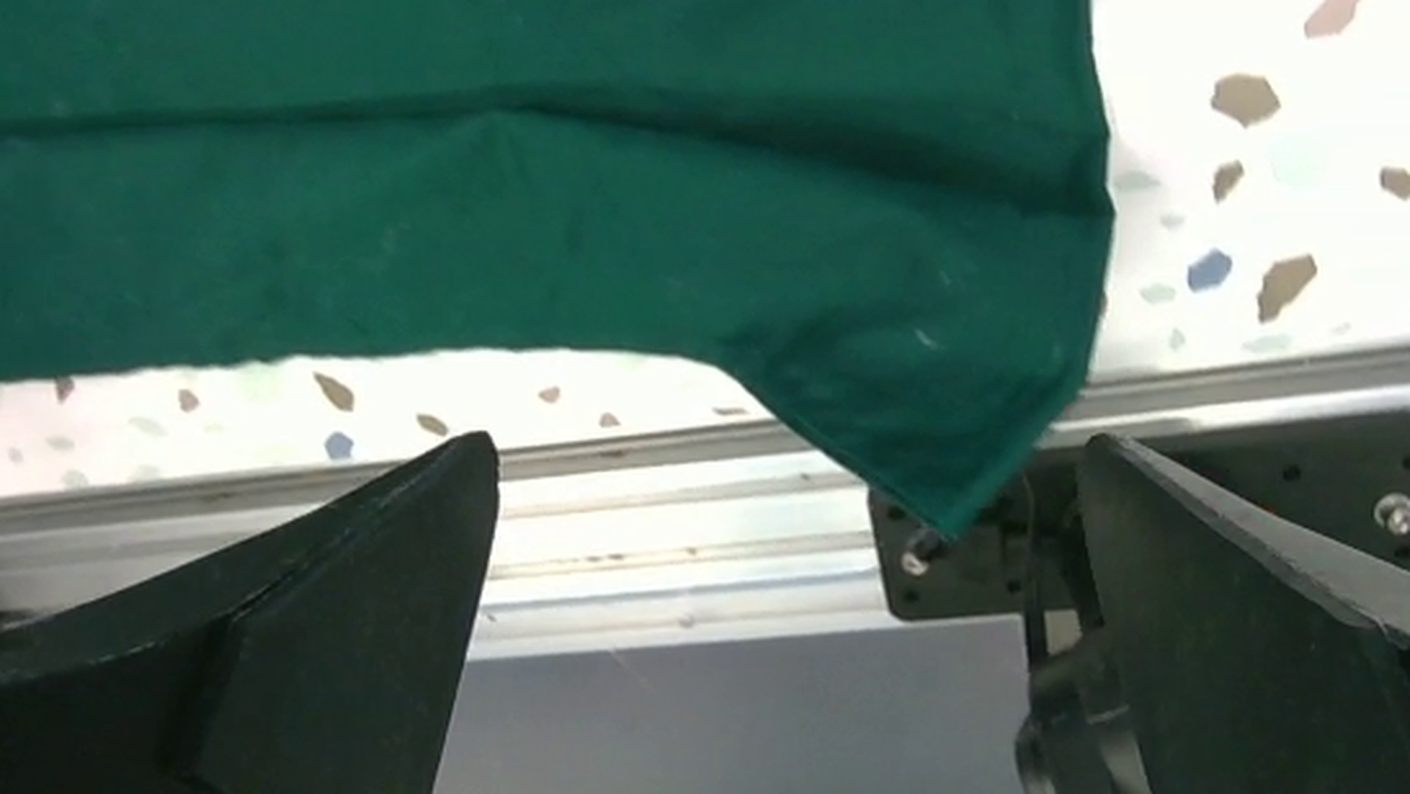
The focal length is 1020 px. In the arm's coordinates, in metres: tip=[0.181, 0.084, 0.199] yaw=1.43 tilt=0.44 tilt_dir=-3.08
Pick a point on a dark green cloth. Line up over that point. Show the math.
Dark green cloth: pixel (390, 27)
Where the gripper would land: (849, 140)
Error right in the picture ≈ -0.144 m
Error up in the picture ≈ 0.033 m
Picture right, in the arm's axes = (cos(yaw), sin(yaw)) = (cos(1.43), sin(1.43)) = (0.140, 0.990)
Picture up, in the arm's axes = (-sin(yaw), cos(yaw)) = (-0.990, 0.140)
Move = error right × picture right + error up × picture up = -0.144 × (0.140, 0.990) + 0.033 × (-0.990, 0.140) = (-0.053, -0.138) m
New position = tip + move = (0.181, 0.084) + (-0.053, -0.138) = (0.128, -0.054) m
Length of the move = √((-0.053)² + (-0.138)²) = 0.148 m
Lined up before moving (within 0.02 m)? 0.148 ≥ 0.02, so no
